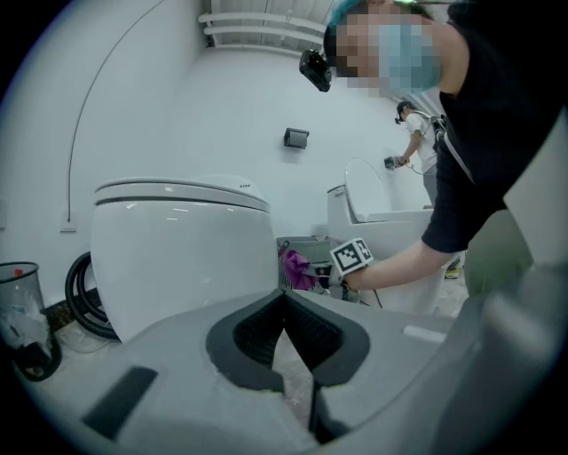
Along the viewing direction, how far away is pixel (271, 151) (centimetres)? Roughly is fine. 94cm
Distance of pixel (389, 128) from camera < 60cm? no
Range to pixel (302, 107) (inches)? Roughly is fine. 39in
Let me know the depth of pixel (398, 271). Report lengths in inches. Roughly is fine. 9in
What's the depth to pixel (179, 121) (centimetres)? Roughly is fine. 76cm
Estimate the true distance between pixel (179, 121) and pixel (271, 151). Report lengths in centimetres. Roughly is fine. 84cm
